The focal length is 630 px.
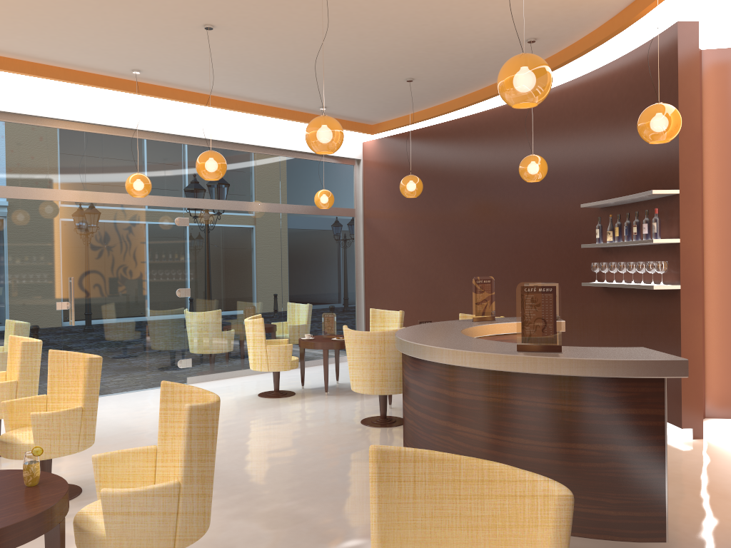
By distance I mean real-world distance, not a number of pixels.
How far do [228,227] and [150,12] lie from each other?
3953mm

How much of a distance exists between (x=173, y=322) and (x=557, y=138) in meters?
5.65

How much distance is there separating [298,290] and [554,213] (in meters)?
4.30

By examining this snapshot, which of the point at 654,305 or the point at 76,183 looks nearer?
the point at 654,305

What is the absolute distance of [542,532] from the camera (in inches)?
70.1

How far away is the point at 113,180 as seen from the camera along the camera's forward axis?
27.2 feet

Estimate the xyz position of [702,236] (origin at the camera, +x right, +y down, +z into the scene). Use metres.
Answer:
(3.47, -0.39, 6.51)

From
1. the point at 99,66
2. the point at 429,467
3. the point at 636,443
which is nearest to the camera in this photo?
the point at 429,467

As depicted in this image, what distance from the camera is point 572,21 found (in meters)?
6.20

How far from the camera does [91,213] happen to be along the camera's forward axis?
8091mm

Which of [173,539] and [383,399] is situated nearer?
[173,539]

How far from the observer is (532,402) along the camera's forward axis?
3.64 m

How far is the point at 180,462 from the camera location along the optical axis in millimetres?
2845

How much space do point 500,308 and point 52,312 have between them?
5788mm

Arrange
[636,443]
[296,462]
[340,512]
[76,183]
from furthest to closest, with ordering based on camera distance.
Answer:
[76,183], [296,462], [340,512], [636,443]

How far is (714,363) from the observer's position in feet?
21.4

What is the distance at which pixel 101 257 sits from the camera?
322 inches

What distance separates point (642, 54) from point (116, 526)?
6.20 meters

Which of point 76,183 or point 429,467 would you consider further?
point 76,183

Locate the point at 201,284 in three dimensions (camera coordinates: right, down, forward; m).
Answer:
(-2.36, 0.15, 9.10)

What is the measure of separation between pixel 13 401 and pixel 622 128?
620 centimetres

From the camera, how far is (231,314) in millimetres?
9429

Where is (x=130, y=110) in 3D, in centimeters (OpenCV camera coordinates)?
(-310, -215, 834)
